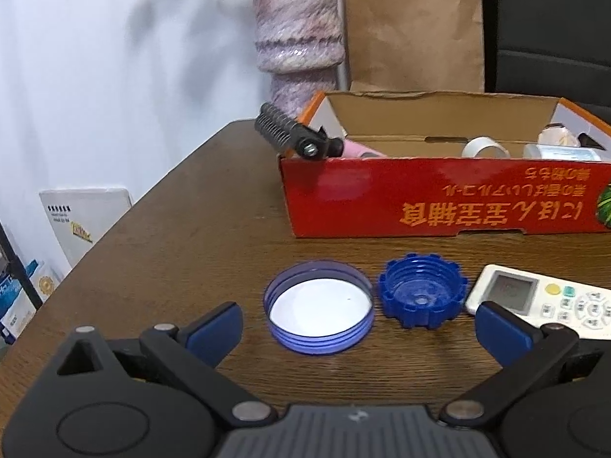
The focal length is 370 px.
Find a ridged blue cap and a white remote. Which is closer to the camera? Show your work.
Ridged blue cap: at (420, 289), depth ≈ 21.4 cm
White remote: at (596, 313), depth ≈ 17.3 cm
Comparison: 17.3 < 21.4
Closer to the camera: white remote
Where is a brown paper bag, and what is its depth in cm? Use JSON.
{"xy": [414, 24], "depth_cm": 46.6}
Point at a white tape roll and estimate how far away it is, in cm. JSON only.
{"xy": [479, 147], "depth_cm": 33.7}
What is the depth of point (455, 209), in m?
0.266
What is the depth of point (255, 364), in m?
0.186
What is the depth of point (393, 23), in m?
0.473
